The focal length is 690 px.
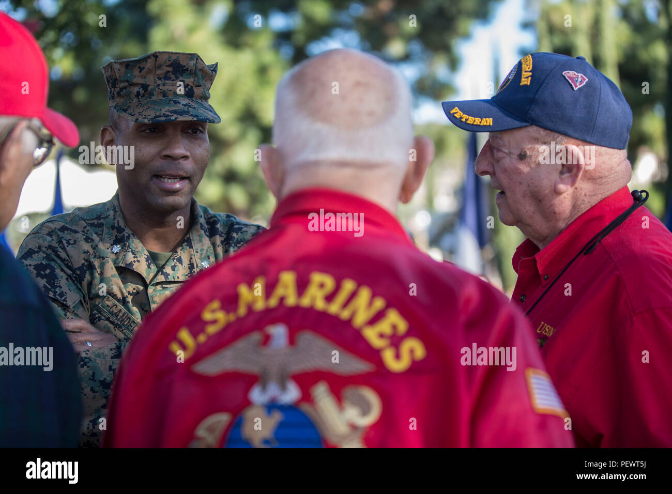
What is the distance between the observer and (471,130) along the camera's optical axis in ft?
9.19

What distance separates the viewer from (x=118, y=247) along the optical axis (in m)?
3.10

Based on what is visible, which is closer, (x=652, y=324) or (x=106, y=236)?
(x=652, y=324)

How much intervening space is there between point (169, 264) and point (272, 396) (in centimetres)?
185

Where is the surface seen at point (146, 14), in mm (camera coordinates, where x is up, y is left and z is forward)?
(6015, 4893, 17891)

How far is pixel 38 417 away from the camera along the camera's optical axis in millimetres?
1710

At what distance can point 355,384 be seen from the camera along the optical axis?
1.43m

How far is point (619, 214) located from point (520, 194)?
0.38m

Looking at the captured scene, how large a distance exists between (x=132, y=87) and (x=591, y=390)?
2.38m

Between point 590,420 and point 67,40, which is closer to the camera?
point 590,420

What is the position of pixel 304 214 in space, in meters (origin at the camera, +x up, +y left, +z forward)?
(0.07, 0.07, 1.58)

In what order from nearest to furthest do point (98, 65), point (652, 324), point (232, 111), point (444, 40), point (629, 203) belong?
1. point (652, 324)
2. point (629, 203)
3. point (98, 65)
4. point (232, 111)
5. point (444, 40)

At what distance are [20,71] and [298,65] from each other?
776 mm

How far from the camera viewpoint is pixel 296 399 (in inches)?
56.4

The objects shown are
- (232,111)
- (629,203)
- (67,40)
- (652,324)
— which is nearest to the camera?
(652,324)

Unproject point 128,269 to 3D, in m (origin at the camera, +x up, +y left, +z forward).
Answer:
(-0.10, 0.92, 3.08)

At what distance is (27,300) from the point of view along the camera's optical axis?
5.58 ft

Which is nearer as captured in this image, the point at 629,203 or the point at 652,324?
the point at 652,324

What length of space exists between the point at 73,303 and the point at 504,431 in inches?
78.8

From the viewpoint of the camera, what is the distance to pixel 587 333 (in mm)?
2334

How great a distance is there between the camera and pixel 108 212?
3236 mm

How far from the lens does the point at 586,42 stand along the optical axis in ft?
52.1

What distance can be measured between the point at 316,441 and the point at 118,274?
74.5 inches
